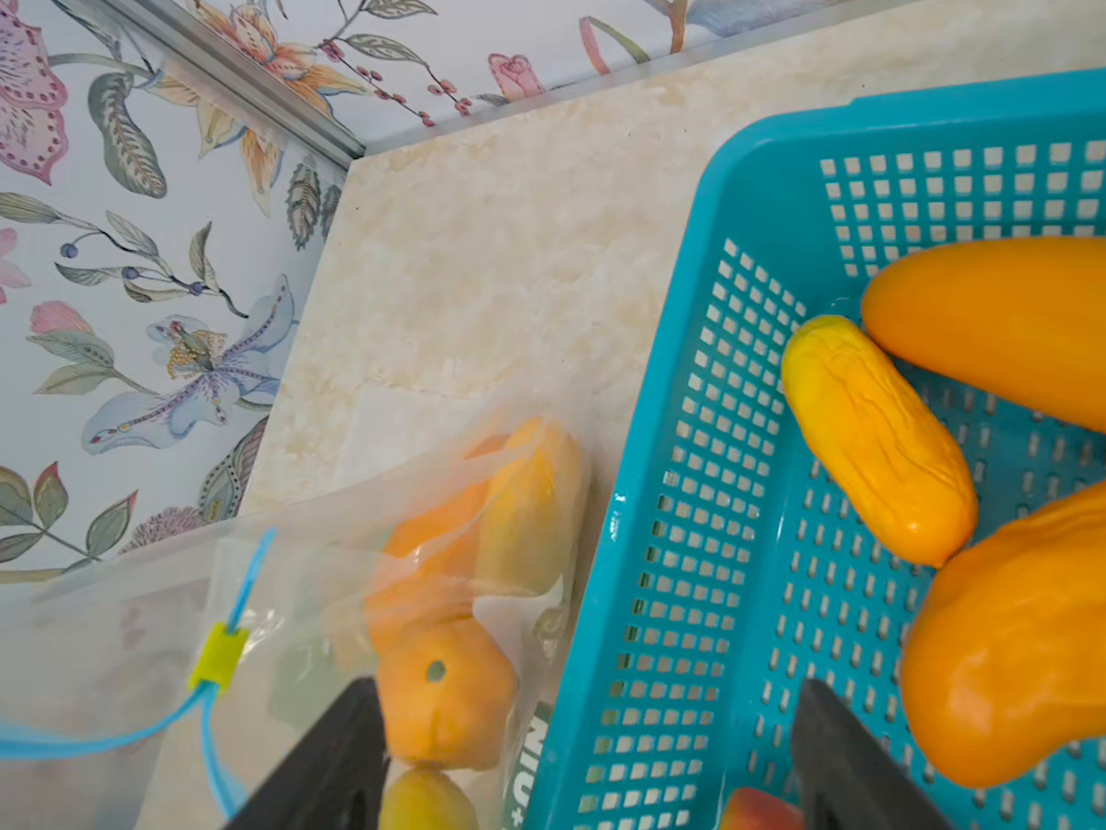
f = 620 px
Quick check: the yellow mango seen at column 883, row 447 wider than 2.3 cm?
yes
